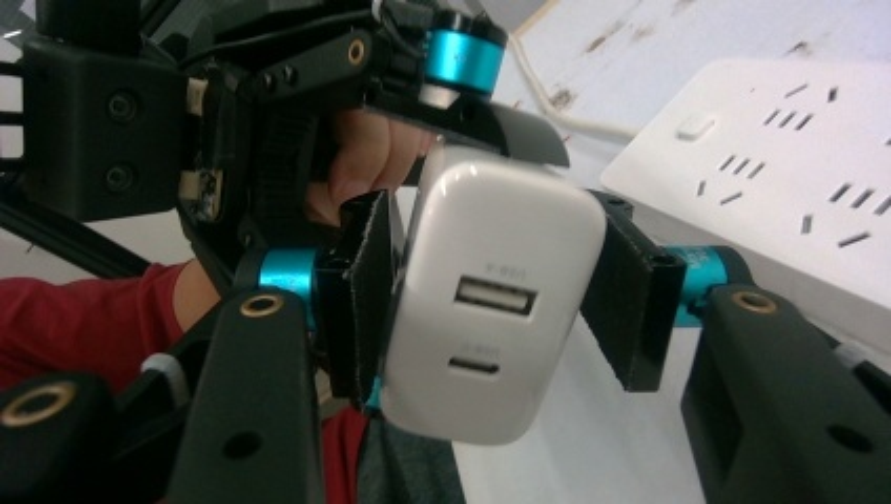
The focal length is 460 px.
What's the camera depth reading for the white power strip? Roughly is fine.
The camera sees the white power strip at a depth of 7 inches.

